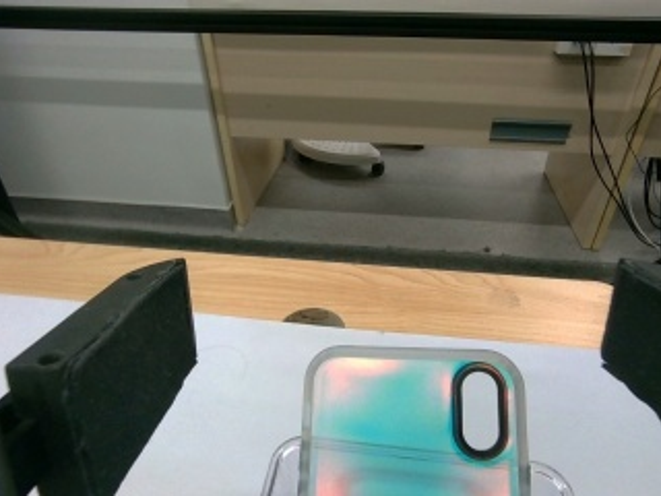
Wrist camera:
Depth to point column 372, row 401, please. Report lengths in metres.
=> Around 0.16 meters
Depth to point column 505, row 60, please. Report lengths in metres.
=> Around 1.13 meters
Depth to point column 11, row 104, please. Report lengths in metres.
=> Around 1.46 meters
Depth to point column 474, row 141, please. Report lengths in metres.
=> Around 1.27 meters
Depth to point column 449, row 116, please. Report lengths in metres.
=> Around 1.25 meters
Depth to point column 102, row 215, please. Report lengths in metres.
=> Around 1.65 meters
0.9 meters — is point column 416, row 170 closer than that to the camera? Answer yes or no.
=> No
